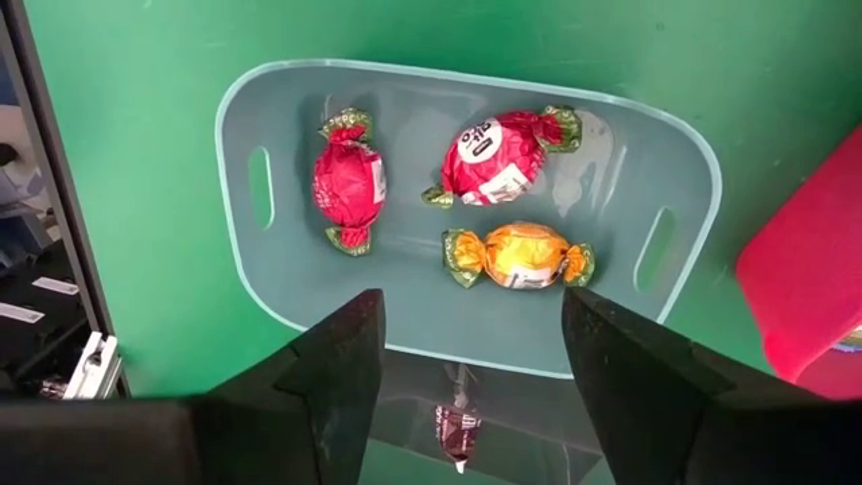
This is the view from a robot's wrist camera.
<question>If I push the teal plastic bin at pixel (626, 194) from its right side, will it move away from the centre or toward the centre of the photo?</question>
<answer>Toward the centre</answer>
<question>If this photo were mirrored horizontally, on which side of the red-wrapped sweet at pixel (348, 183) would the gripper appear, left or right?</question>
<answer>Left</answer>
